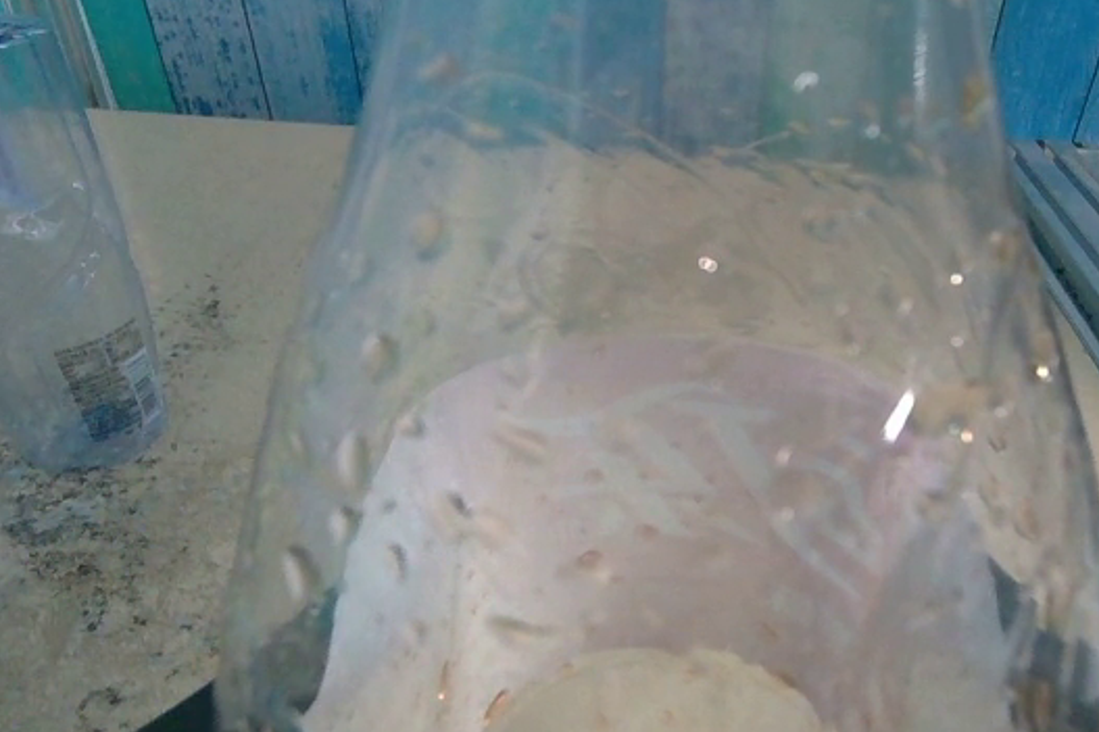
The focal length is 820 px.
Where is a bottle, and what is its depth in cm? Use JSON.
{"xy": [76, 363], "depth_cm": 27.6}
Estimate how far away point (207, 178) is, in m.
0.513
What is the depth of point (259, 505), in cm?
28.3
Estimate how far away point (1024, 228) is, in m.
0.509
